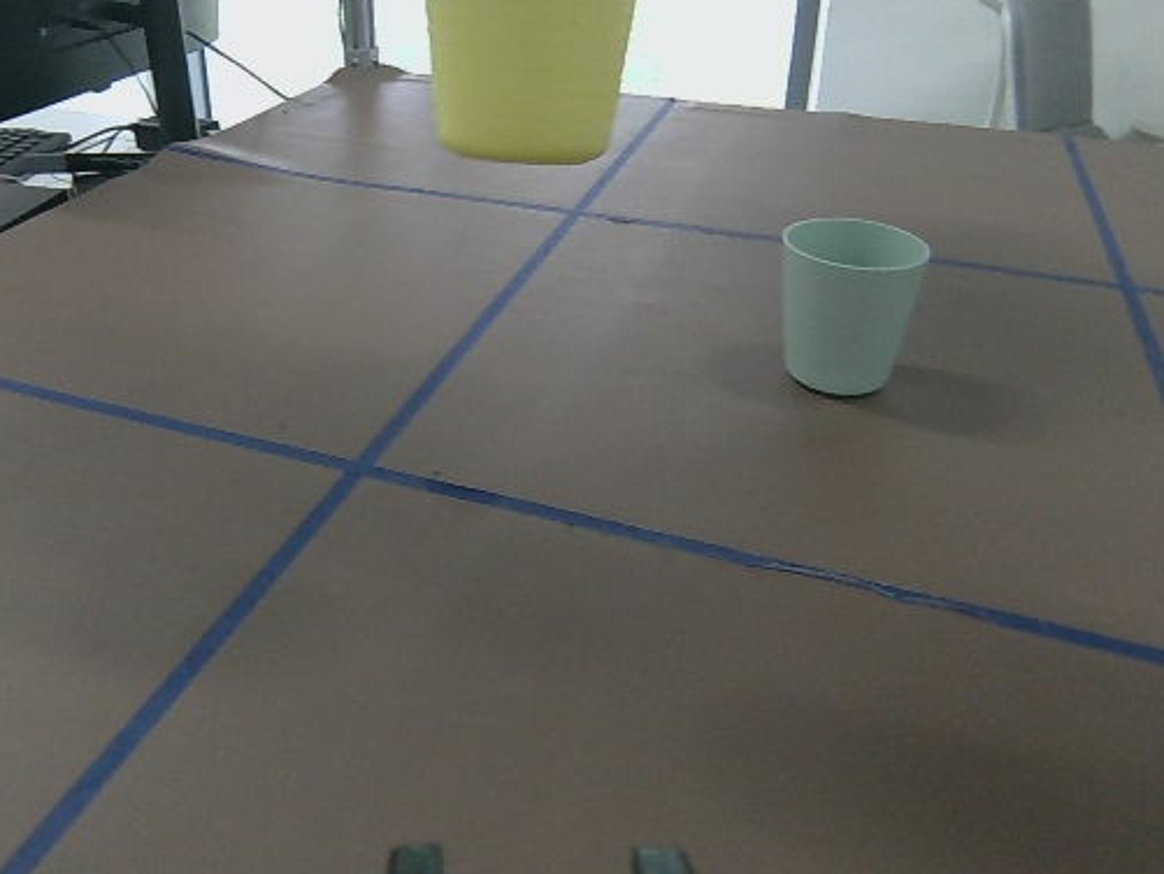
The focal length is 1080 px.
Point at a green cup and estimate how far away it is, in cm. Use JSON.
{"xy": [851, 273], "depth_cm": 57.8}
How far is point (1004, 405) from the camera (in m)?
0.610
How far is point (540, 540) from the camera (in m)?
0.500
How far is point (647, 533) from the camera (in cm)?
50.6
